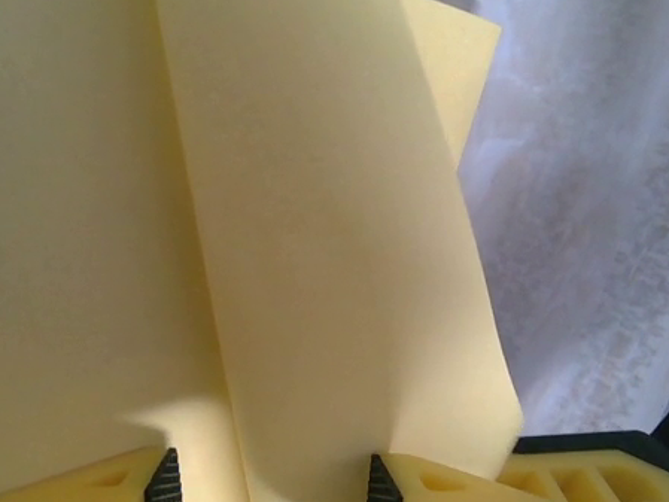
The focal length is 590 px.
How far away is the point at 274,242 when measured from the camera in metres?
0.084

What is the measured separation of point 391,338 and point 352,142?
0.033 meters

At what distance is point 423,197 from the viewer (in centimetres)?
9.9

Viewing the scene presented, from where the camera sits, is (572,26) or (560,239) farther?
(560,239)

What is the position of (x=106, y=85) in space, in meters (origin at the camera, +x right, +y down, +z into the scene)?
(-0.025, -0.018, 0.063)

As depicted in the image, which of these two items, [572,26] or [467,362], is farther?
[572,26]

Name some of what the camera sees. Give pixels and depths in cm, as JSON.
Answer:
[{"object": "paper", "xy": [27, 201], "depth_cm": 6.1}]

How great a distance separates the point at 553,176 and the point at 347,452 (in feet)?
0.348

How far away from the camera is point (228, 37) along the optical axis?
0.072m

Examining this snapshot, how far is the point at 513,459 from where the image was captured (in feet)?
0.419

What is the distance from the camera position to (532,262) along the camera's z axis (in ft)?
0.593

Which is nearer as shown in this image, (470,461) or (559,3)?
(470,461)

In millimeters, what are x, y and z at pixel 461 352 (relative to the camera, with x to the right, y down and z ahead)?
(22, 18, 107)

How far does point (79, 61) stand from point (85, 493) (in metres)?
0.052

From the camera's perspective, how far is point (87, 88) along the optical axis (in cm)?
6.2

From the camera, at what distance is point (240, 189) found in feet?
0.261

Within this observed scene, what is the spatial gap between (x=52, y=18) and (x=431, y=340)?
0.246 feet

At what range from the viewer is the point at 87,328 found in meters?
0.071
